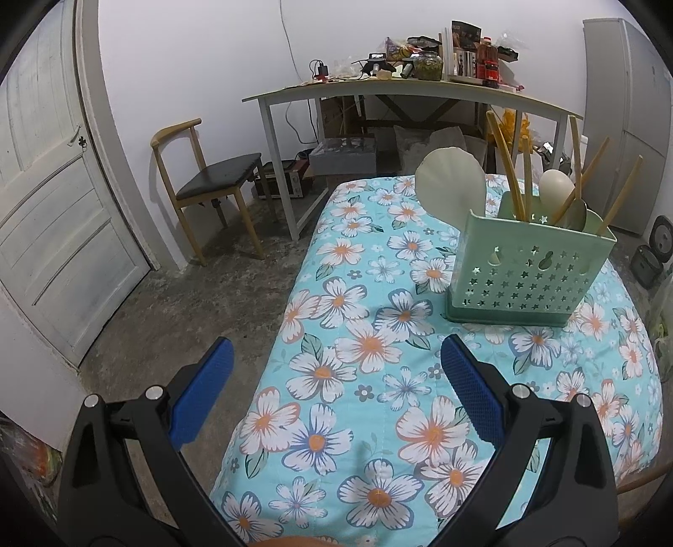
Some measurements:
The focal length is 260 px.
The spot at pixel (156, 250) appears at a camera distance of 46.0 in.
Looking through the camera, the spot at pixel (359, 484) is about 6.3 in away.
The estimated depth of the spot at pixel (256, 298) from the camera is 40.6 in.
